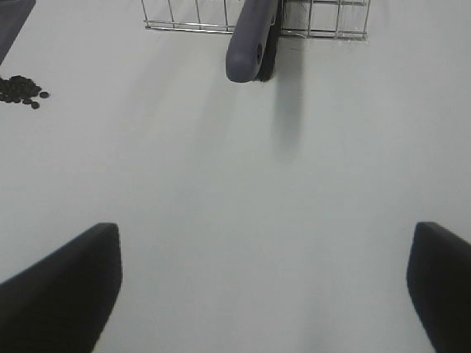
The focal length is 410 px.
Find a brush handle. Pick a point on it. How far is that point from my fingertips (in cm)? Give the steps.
Where the fingertips would meet: pixel (265, 251), depth ≈ 12.0 cm
Brush handle: pixel (246, 46), depth ≈ 33.6 cm
Forward = object depth - fingertip depth = 33.6 - 12.0 = 21.6 cm
Right of the fingertips ≈ -1.5 cm
Down from the fingertips ≈ -11.0 cm
Total distance = √(forward² + right² + down²) = √(21.6² + (-1.5)² + (-11.0)²) = 24.3 cm
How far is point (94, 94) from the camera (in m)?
0.489
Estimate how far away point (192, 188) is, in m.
0.410
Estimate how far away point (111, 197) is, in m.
0.405
